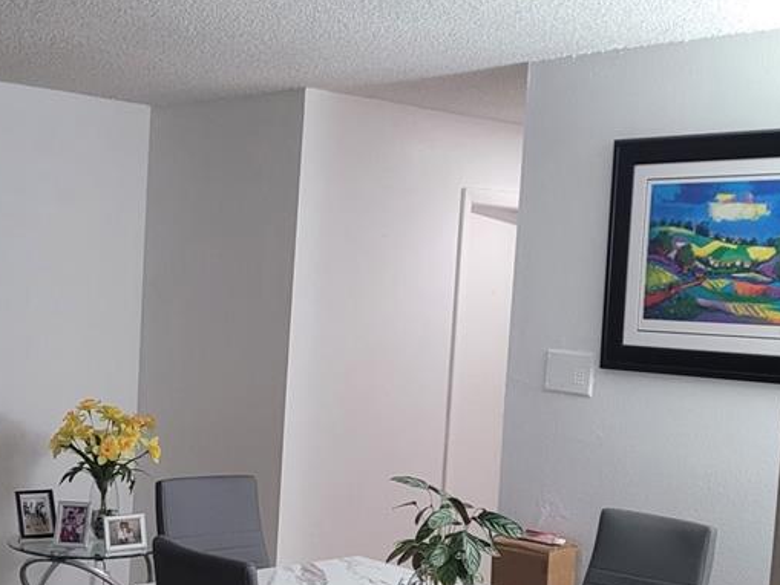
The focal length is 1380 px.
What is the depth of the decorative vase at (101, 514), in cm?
567.6
